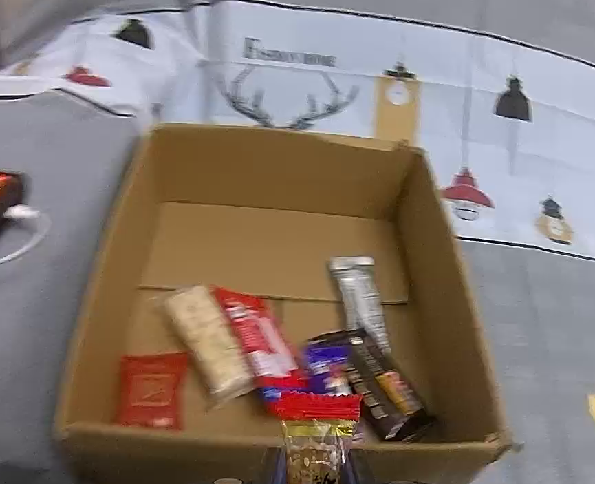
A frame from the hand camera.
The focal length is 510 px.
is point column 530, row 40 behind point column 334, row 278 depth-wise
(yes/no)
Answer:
Yes
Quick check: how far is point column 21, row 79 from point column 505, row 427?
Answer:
54.3 centimeters
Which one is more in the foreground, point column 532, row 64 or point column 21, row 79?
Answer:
Point column 21, row 79
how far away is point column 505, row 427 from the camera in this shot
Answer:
29.1 centimeters
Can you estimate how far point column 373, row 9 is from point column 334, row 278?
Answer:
41.0 centimeters
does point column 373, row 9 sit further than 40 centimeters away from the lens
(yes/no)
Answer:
Yes
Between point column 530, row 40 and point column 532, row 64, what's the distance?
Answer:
3.9 centimeters
